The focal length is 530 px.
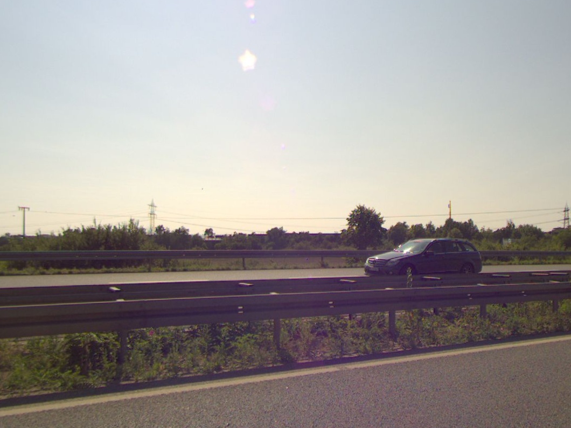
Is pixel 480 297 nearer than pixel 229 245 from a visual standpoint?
Yes

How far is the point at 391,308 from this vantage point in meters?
8.56

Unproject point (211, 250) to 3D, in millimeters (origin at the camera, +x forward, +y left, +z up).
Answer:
(22011, 3039, -1470)

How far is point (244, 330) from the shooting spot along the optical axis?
678 centimetres

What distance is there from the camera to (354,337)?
7.64 m

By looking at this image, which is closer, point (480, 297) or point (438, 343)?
point (438, 343)

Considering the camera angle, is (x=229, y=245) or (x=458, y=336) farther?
(x=229, y=245)

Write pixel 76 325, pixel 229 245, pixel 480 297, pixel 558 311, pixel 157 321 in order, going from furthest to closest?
pixel 229 245, pixel 558 311, pixel 480 297, pixel 157 321, pixel 76 325

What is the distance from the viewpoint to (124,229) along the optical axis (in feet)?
77.6

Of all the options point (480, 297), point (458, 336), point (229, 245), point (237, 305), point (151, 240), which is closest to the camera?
point (237, 305)

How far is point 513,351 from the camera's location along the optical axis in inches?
262

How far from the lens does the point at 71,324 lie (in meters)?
5.54

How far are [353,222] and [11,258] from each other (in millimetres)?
17526

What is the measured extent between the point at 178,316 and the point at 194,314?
20 cm

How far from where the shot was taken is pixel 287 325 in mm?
7750

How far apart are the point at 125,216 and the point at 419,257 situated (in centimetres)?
1312

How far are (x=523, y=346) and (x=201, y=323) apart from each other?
4.32m

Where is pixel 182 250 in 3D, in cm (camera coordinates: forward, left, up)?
(2146, 411, -139)

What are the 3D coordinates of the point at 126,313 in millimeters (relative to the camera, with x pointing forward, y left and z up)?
(5849, 1746, -1048)

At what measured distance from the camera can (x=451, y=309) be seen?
9699 millimetres

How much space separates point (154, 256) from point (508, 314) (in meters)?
17.7

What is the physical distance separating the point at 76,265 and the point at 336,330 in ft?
48.4

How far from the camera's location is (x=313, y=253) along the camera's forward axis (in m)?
24.8
